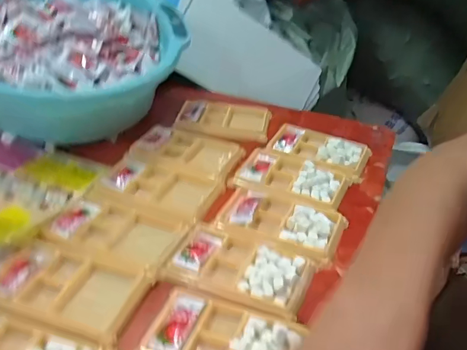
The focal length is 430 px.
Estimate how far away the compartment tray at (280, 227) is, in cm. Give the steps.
Edges: (224, 203), (339, 241)
True size ≈ 13.4 cm
Size in the image = √((339 − 224)² + (241 − 203)²) = 121 px
Distance from the camera = focal length × true size ÷ size in the image = 430 × 13.4 ÷ 121 = 47.6 cm
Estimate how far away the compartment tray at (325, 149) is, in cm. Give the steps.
Edges: (276, 132), (365, 165)
True size ≈ 13.0 cm
Size in the image = √((365 − 276)² + (165 − 132)²) = 95 px
Distance from the camera = focal length × true size ÷ size in the image = 430 × 13.0 ÷ 95 = 58.8 cm
